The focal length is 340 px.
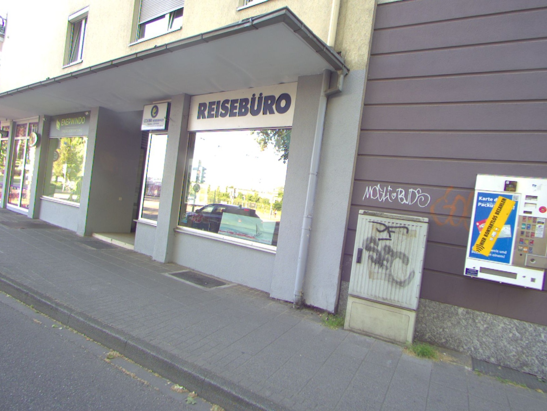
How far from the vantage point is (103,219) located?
8833 millimetres

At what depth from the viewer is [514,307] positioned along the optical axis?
347 centimetres

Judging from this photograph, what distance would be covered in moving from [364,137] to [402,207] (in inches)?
38.5

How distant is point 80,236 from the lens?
8.56 m

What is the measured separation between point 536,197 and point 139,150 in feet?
29.2

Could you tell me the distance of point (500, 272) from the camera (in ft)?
10.9

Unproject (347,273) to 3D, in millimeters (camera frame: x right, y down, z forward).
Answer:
(949, 837, 4298)

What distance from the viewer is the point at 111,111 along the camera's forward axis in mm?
8731

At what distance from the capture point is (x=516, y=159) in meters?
3.56

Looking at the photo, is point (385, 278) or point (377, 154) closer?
point (385, 278)

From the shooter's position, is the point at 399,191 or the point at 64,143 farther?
the point at 64,143

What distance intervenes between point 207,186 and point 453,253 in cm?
415

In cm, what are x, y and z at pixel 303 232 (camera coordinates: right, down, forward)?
(41, 35, 454)

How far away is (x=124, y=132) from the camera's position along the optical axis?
29.8 ft

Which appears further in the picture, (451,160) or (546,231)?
(451,160)

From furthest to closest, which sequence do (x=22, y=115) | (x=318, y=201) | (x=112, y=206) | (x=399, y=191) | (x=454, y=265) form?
1. (x=22, y=115)
2. (x=112, y=206)
3. (x=318, y=201)
4. (x=399, y=191)
5. (x=454, y=265)

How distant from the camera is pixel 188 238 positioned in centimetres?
635

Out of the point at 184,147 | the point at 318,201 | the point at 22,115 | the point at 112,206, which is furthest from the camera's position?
the point at 22,115

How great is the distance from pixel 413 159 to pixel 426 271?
1.28 m

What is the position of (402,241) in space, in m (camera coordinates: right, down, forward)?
(1.43, 0.38, 3.73)

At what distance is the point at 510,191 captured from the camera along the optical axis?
3324 mm

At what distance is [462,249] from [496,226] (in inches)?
18.8

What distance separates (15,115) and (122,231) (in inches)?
237
